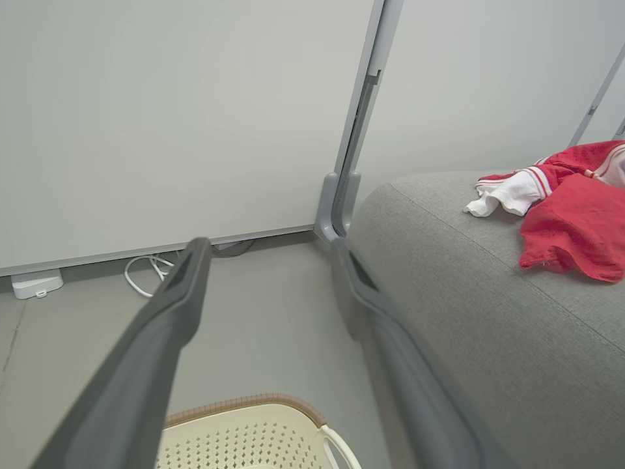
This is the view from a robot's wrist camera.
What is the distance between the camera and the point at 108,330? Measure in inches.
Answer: 24.0
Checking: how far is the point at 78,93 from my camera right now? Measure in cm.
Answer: 49.3
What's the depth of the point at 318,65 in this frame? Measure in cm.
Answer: 68.3
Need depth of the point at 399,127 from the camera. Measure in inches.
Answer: 35.2
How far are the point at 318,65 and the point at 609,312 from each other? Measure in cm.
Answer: 63.5
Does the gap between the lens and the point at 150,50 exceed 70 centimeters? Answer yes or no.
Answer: no
